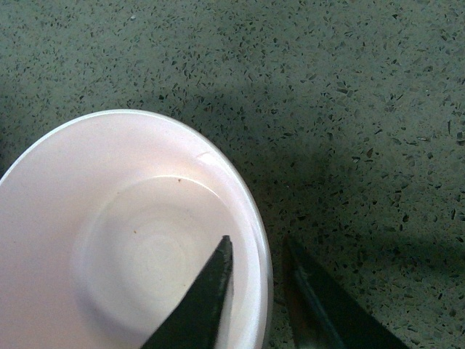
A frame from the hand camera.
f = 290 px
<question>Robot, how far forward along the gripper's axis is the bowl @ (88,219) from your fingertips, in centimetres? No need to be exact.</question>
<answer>4</answer>
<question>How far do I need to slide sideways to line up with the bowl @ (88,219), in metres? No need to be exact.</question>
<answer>0.08 left</answer>
